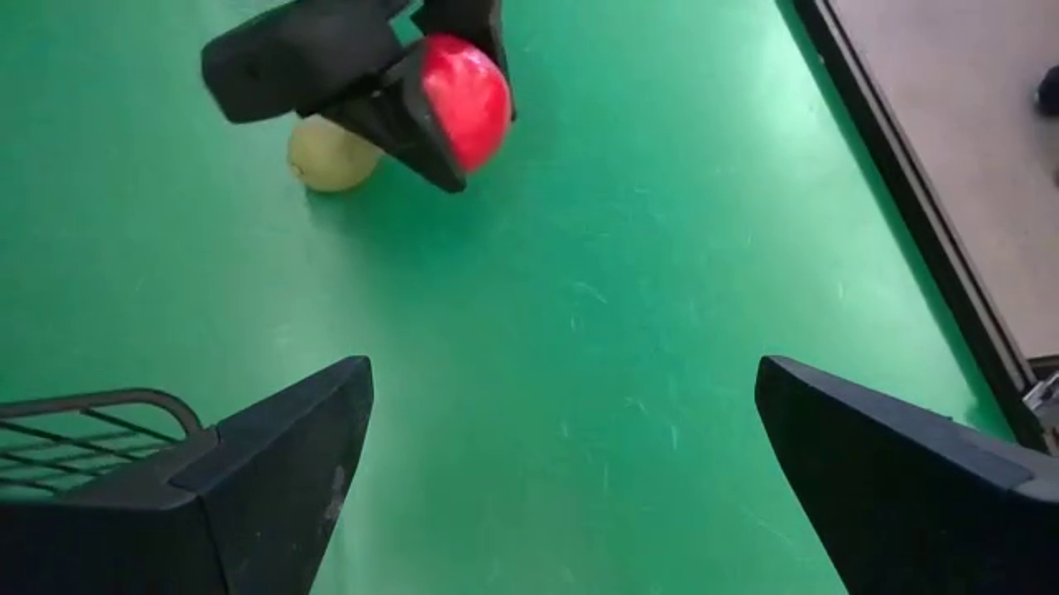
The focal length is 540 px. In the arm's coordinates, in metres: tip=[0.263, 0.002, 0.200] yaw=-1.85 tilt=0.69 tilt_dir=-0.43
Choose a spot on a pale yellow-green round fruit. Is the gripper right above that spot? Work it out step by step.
Pale yellow-green round fruit: pixel (333, 159)
Going straight down, the gripper lands at: (500, 446)
Offset right in the image: about -0.103 m
Offset up in the image: about 0.155 m
Image right, in the arm's axes = (cos(yaw), sin(yaw)) = (cos(-1.85), sin(-1.85)) = (-0.276, -0.961)
Image up, in the arm's axes = (-sin(yaw), cos(yaw)) = (0.961, -0.276)
Move = offset right * image right + offset up * image up = -0.103 * (-0.276, -0.961) + 0.155 * (0.961, -0.276) = (0.177, 0.056) m
Target = tip + move = (0.263, 0.002) + (0.177, 0.056) = (0.440, 0.058) m
Distance to move = sqrt(0.177^2 + 0.056^2) = 0.186 m
Lined up (within 0.02 m)? 0.186 >= 0.02, so no
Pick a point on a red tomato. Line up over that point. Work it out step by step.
Red tomato: pixel (465, 83)
Going straight down, the gripper lands at: (500, 446)
Offset right in the image: about -0.028 m
Offset up in the image: about 0.156 m
Image right, in the arm's axes = (cos(yaw), sin(yaw)) = (cos(-1.85), sin(-1.85)) = (-0.276, -0.961)
Image up, in the arm's axes = (-sin(yaw), cos(yaw)) = (0.961, -0.276)
Move = offset right * image right + offset up * image up = -0.028 * (-0.276, -0.961) + 0.156 * (0.961, -0.276) = (0.158, -0.016) m
Target = tip + move = (0.263, 0.002) + (0.158, -0.016) = (0.421, -0.014) m
Distance to move = sqrt(0.158^2 + (-0.016)^2) = 0.159 m
Lined up before moving (within 0.02 m)? 0.159 >= 0.02, so no
